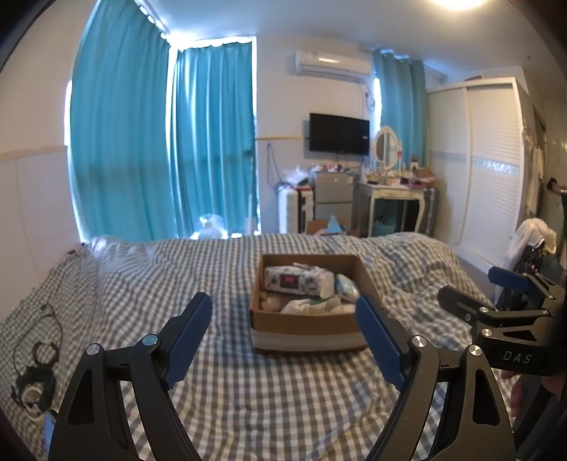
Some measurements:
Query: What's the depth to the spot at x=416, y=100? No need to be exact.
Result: Approx. 1.9 meters.
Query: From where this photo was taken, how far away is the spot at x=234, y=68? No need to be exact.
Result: Approx. 1.8 meters.
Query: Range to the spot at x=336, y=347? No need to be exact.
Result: Approx. 0.3 meters.
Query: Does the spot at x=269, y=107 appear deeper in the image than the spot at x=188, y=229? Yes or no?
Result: No.
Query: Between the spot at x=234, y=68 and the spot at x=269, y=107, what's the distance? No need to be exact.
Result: Approx. 0.6 meters.
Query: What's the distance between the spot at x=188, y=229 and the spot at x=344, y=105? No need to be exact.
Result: Approx. 2.2 meters.
